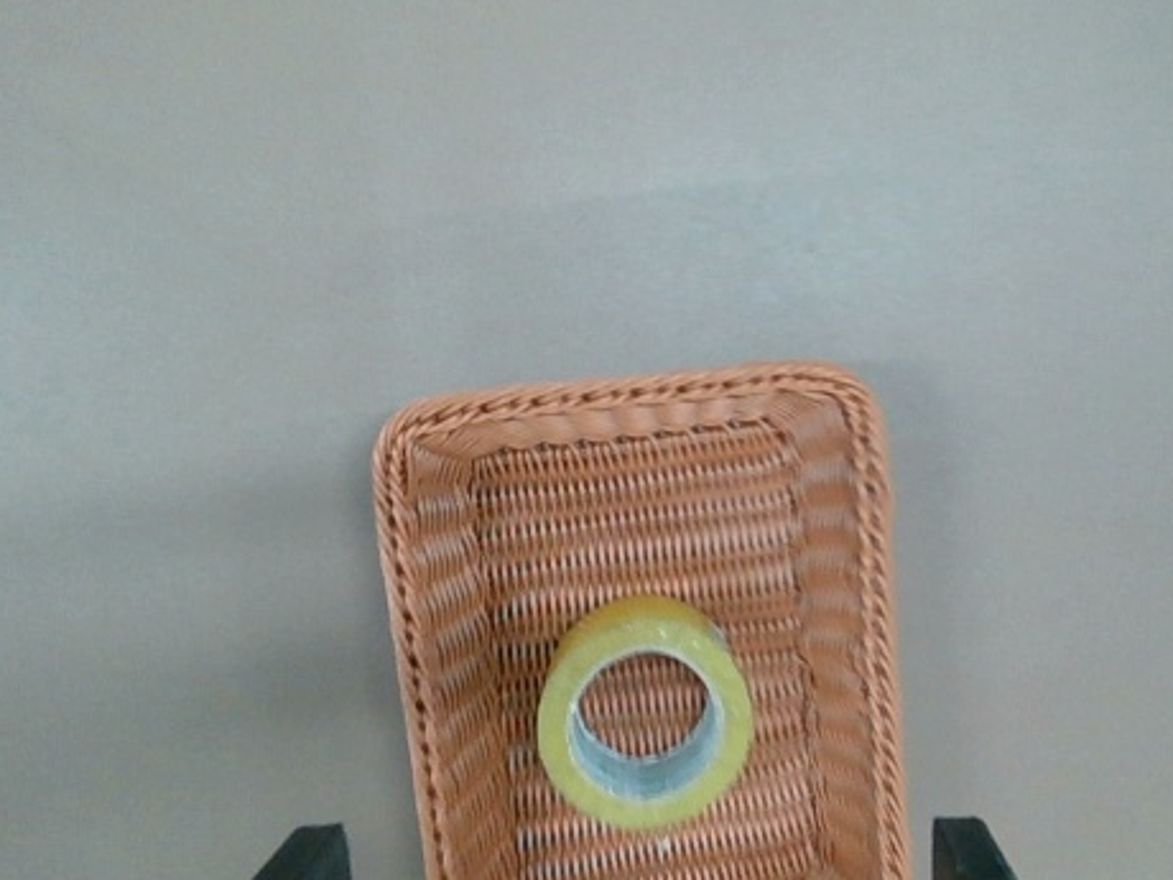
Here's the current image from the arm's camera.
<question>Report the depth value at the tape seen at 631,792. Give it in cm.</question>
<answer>53.6 centimeters.</answer>
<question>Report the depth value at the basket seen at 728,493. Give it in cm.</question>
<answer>53.5 centimeters.</answer>
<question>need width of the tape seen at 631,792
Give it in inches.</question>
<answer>roughly 4.4 inches</answer>
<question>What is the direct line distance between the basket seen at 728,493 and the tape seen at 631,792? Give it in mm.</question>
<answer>That's roughly 171 millimeters.</answer>
